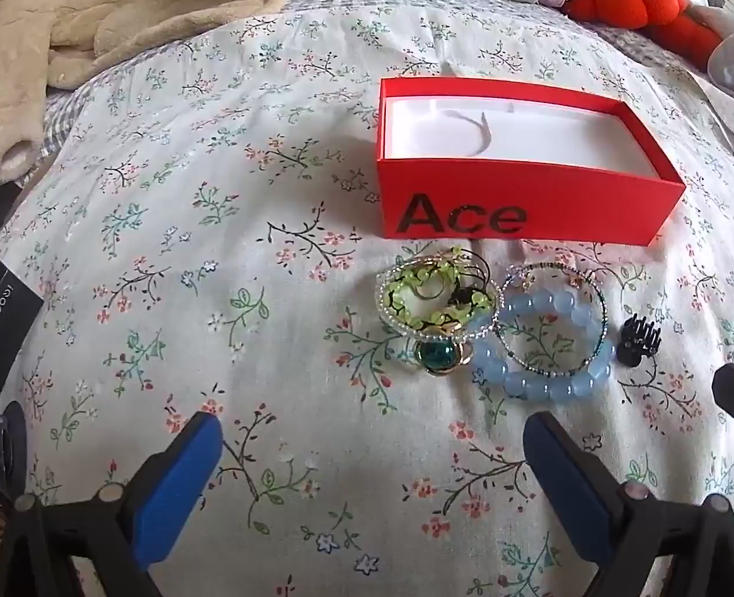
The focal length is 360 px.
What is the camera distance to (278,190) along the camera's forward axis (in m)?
0.221

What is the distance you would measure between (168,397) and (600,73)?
1.822 ft

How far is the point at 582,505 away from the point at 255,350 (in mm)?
152

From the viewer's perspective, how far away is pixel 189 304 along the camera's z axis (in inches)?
7.04

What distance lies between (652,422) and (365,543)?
0.476 feet

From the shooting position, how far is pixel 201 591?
0.332 feet

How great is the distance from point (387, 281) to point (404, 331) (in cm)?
3.7

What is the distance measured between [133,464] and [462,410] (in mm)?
160

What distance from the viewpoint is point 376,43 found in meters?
0.339

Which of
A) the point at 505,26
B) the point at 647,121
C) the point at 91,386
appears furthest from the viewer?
the point at 505,26

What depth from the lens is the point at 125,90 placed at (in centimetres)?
37.2

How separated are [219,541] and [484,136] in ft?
0.831

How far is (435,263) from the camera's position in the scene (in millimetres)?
184

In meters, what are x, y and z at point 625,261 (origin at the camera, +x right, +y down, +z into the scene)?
(0.155, -0.024, 0.173)

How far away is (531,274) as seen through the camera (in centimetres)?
18.0

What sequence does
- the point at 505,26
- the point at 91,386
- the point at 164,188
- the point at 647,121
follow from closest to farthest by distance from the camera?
the point at 91,386 → the point at 164,188 → the point at 647,121 → the point at 505,26

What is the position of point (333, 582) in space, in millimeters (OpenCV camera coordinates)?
(-13, 111, 107)

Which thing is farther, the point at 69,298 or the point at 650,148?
the point at 69,298

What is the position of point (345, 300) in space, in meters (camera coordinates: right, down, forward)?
(-0.011, 0.001, 0.180)

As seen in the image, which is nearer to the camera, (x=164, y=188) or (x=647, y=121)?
(x=164, y=188)

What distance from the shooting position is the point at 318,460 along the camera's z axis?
0.137m

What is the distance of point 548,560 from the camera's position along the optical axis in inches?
4.09

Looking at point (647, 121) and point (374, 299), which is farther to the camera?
point (647, 121)
